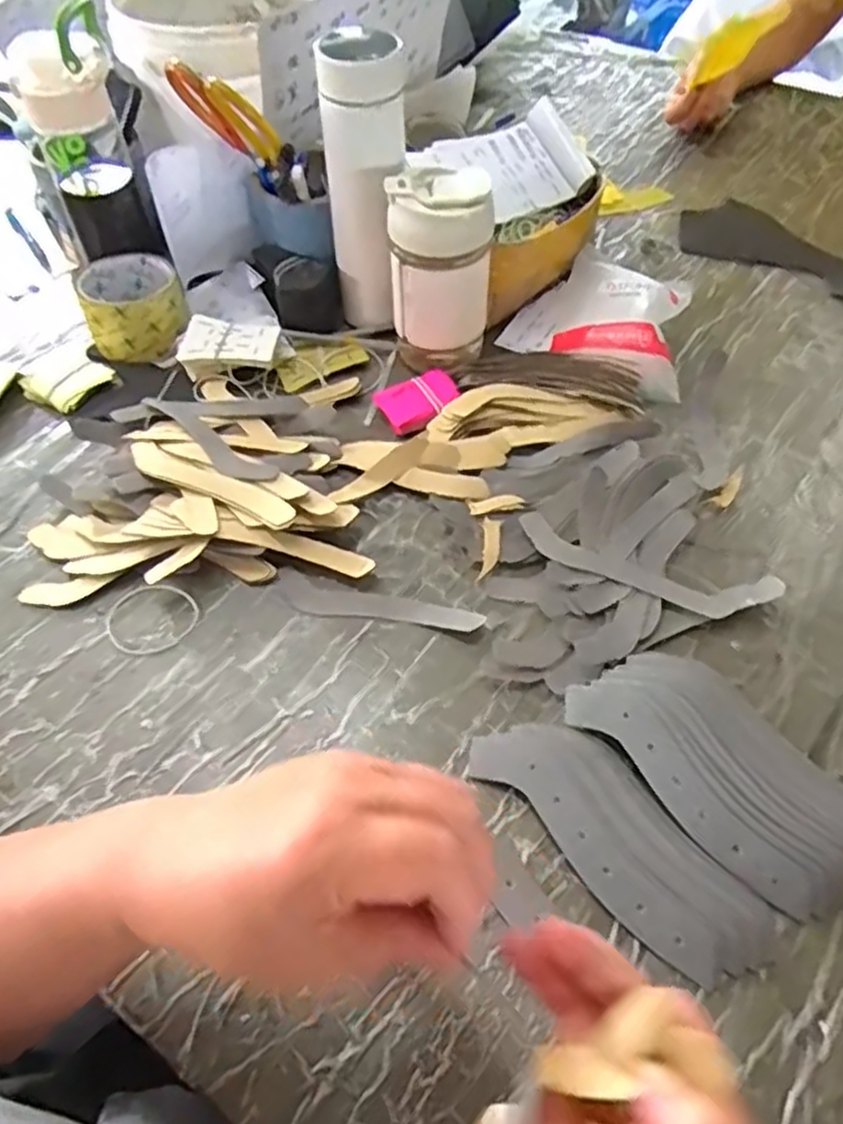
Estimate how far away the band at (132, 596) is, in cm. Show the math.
Endpoints: (104, 620), (199, 620)
True size ≈ 6.6 cm
Size in pixels = 199 − 104 = 95 px
Focal length ≈ 730 px
Distance = focal length × true size / size in pixels = 730 × 6.6 / 95 = 50.7 cm
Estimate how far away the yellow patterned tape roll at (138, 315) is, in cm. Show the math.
Endpoints: (81, 308), (188, 308)
True size ≈ 9.9 cm
Size in pixels = 188 − 81 = 107 px
Distance = focal length × true size / size in pixels = 730 × 9.9 / 107 = 67.5 cm
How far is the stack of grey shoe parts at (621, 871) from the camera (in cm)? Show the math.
Endpoints: (509, 729), (751, 967)
True size ≈ 19.2 cm
Size in pixels = √((751 − 509)² + (967 − 729)²) = 339 px
Distance = focal length × true size / size in pixels = 730 × 19.2 / 339 = 41.3 cm
